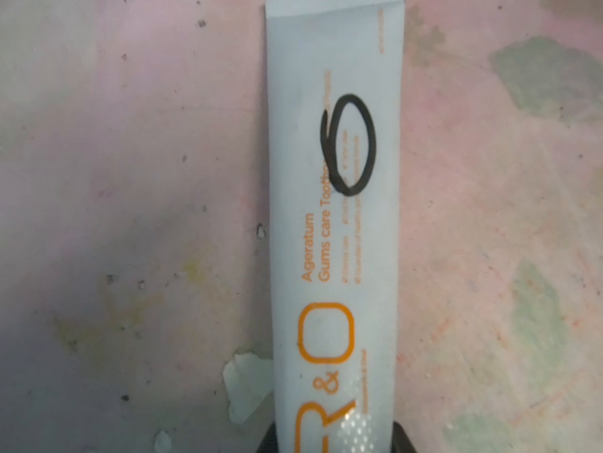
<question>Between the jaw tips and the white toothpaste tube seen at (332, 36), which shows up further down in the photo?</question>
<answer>The jaw tips.</answer>
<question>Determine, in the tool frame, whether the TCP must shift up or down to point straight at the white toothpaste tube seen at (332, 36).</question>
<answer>Up.</answer>
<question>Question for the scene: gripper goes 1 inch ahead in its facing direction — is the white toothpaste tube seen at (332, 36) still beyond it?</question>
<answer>Yes.</answer>
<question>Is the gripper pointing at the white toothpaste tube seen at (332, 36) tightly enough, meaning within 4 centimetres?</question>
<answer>No.</answer>
